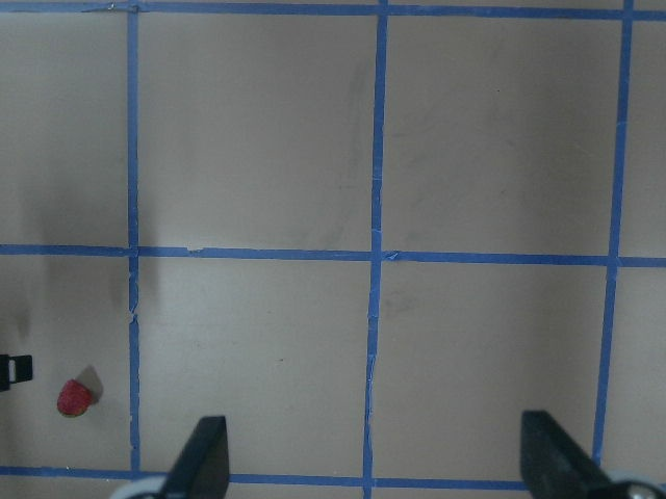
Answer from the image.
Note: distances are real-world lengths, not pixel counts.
**I want to know how far the point at <534, 469> is from the point at <442, 464>.**
39.7 centimeters.

**For this image, determine the depth of the point at <385, 389>.**
49.0 centimeters.

**does the camera sit more than 5.9 centimeters from the point at <534, 469>**
Yes.

